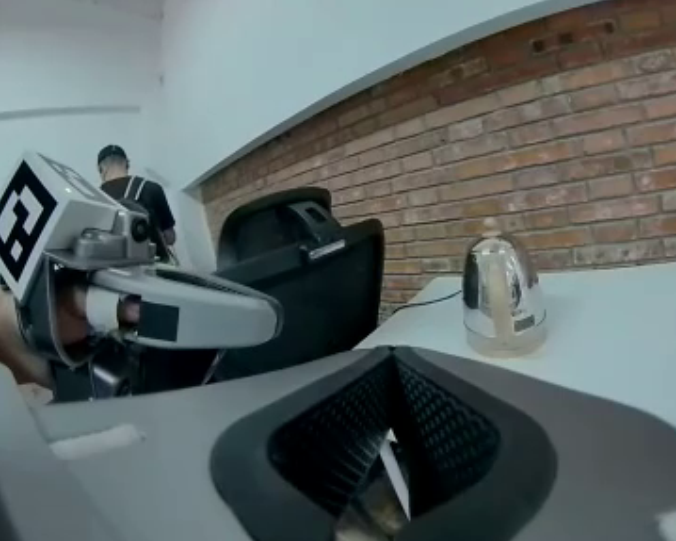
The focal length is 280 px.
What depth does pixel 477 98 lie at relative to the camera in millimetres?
653

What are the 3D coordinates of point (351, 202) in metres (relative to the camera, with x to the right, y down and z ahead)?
(0.048, -0.268, 1.120)

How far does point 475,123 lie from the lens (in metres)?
0.68

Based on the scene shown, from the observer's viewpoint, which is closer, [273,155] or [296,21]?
[296,21]

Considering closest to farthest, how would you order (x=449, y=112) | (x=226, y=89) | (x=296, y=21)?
1. (x=449, y=112)
2. (x=296, y=21)
3. (x=226, y=89)

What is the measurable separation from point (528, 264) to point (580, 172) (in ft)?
1.25

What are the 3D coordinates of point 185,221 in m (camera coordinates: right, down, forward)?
(-1.242, -0.350, 2.241)

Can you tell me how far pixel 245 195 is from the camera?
1698mm

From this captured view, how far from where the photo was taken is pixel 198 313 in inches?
6.64

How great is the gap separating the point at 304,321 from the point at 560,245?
70.0 centimetres

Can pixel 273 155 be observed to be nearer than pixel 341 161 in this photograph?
No

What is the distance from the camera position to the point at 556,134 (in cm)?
54.4

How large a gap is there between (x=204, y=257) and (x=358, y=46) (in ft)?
6.82

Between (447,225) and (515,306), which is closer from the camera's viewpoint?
(515,306)

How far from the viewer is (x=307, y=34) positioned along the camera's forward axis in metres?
0.84

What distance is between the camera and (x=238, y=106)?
1.27 m

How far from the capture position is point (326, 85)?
2.789ft

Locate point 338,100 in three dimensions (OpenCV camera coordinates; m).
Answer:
(-0.020, -0.613, 0.932)

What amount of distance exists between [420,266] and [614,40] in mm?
915

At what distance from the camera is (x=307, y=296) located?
642 mm

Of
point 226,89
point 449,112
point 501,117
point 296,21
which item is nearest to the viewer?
point 501,117

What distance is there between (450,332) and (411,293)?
1.501ft

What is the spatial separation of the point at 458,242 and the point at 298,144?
2.781 feet
